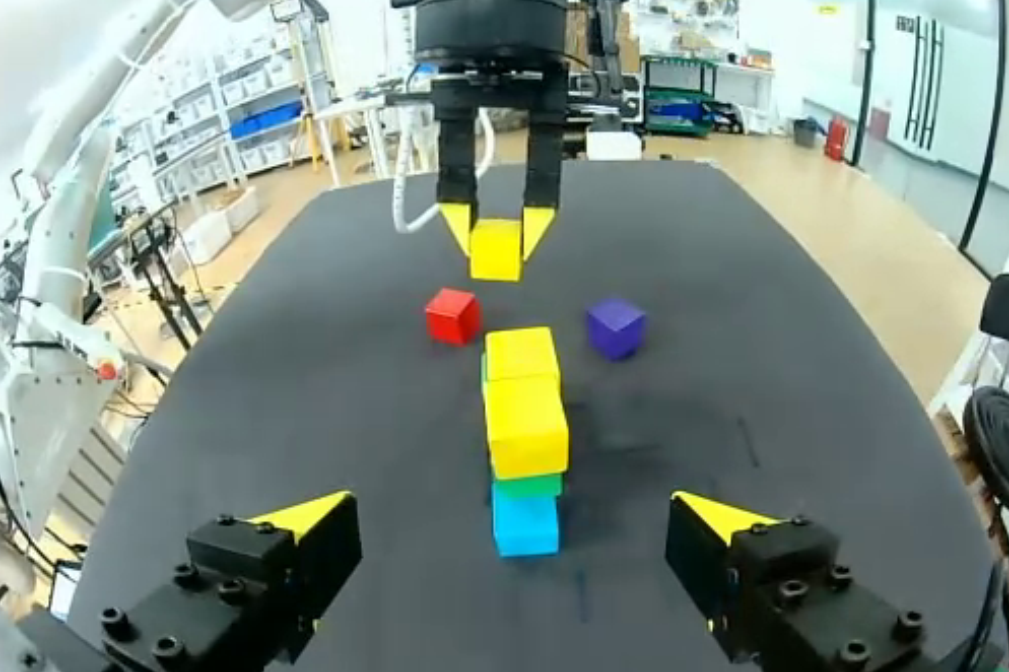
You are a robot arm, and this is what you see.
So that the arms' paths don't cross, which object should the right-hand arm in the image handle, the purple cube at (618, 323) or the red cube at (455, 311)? the purple cube
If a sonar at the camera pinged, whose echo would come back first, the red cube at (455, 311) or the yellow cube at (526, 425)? the yellow cube
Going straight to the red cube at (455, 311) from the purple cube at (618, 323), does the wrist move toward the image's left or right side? left
